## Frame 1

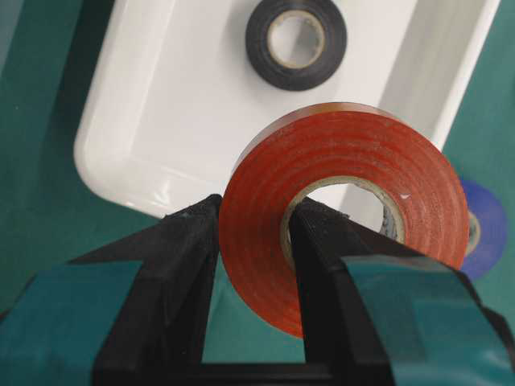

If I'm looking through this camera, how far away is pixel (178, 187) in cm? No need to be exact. 37 centimetres.
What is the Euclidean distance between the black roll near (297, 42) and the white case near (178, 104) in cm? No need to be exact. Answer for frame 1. 9 centimetres.
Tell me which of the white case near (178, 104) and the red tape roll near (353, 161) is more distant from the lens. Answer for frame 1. The white case.
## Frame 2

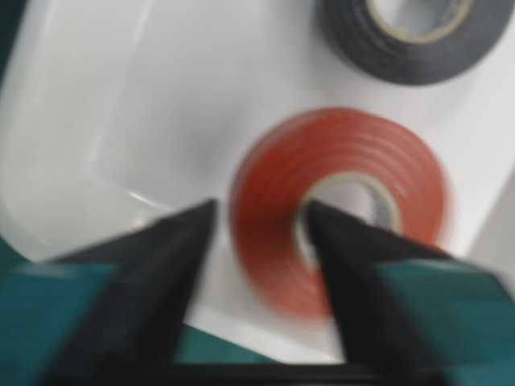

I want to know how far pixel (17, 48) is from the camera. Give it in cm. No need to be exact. 16 centimetres.
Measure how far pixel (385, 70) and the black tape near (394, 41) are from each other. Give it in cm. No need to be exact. 1 centimetre.
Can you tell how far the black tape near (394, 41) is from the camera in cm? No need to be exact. 18 centimetres.
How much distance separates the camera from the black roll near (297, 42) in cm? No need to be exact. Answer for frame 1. 36 centimetres.
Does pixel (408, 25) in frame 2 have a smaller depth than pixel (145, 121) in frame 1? Yes.
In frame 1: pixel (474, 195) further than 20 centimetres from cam Yes.
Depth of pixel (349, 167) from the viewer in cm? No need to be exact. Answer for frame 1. 14 centimetres.
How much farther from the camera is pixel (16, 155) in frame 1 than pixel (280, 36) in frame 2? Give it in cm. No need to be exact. 18 centimetres.
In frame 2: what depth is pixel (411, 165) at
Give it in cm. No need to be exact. 15 centimetres.
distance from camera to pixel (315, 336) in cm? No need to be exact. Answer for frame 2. 19 centimetres.
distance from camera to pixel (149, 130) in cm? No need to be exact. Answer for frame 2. 21 centimetres.
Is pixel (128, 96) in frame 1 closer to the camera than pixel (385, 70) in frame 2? No.
